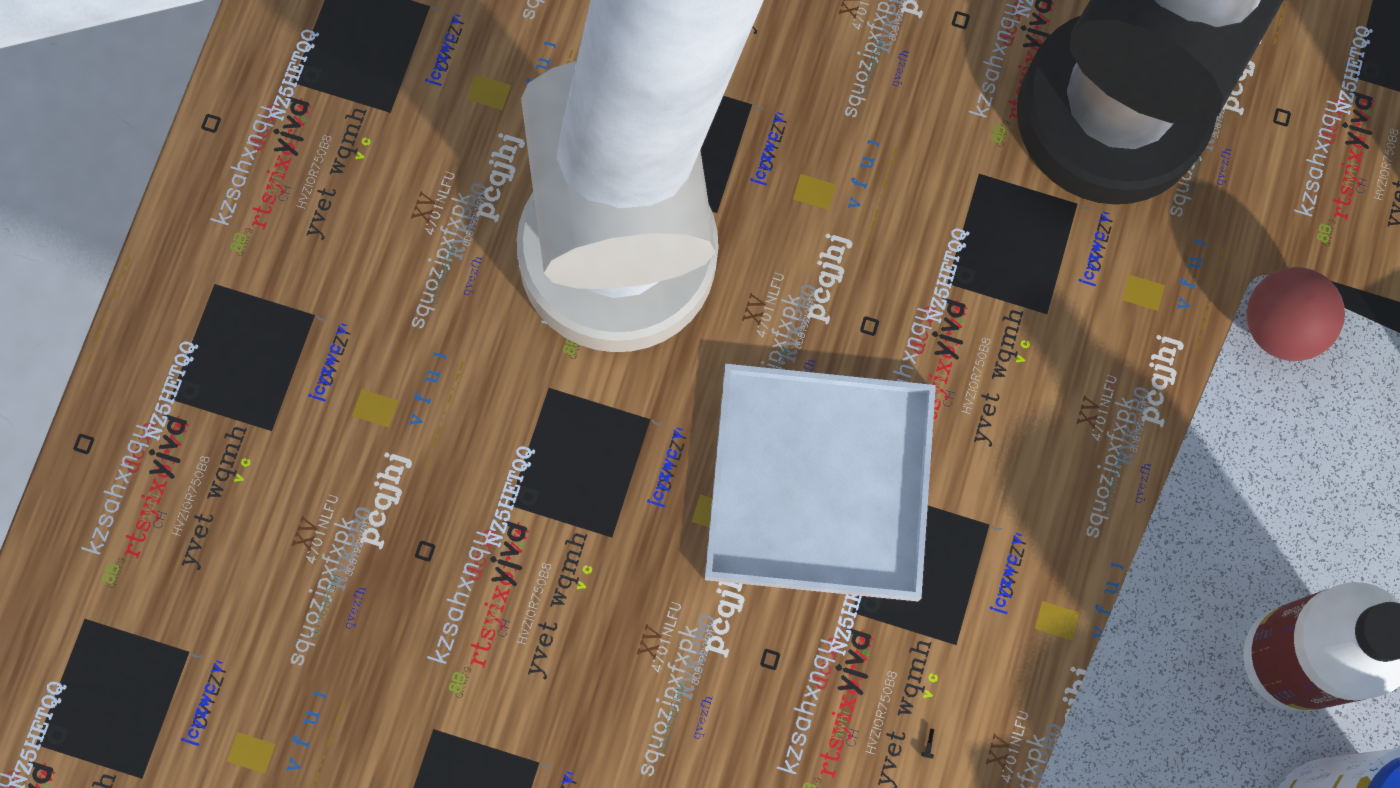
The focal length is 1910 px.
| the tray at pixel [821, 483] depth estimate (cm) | 114.4 |
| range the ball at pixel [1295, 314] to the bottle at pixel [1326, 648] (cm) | 21.2 |
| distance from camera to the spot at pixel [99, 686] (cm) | 110.2 |
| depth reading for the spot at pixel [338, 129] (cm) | 118.7 |
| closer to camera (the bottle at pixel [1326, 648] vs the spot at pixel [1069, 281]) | bottle at pixel [1326, 648] |
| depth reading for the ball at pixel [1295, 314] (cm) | 112.8 |
